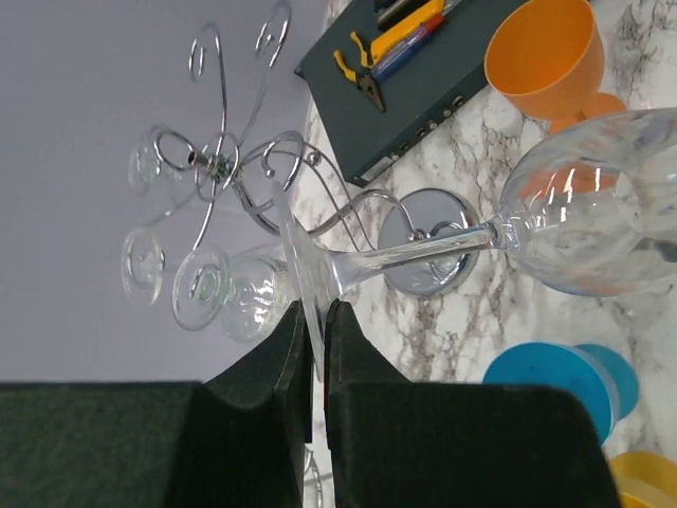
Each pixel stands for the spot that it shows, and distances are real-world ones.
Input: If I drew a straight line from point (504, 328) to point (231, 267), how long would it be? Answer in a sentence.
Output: The 3D distance between point (504, 328) and point (231, 267) comes to 33 centimetres.
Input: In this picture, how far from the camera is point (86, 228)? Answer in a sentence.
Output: The depth of point (86, 228) is 54 centimetres.
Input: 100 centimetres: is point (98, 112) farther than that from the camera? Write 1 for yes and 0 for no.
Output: 0
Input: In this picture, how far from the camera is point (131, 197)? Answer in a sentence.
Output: The camera sees point (131, 197) at a depth of 58 centimetres.
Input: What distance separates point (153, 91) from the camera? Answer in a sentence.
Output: Measured from the camera, point (153, 91) is 59 centimetres away.
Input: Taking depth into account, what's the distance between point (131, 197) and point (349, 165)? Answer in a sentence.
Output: The direct distance between point (131, 197) and point (349, 165) works out to 31 centimetres.
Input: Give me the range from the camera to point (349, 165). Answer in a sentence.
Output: The camera sees point (349, 165) at a depth of 62 centimetres.
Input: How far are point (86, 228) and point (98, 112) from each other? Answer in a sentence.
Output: The Euclidean distance from point (86, 228) to point (98, 112) measures 15 centimetres.
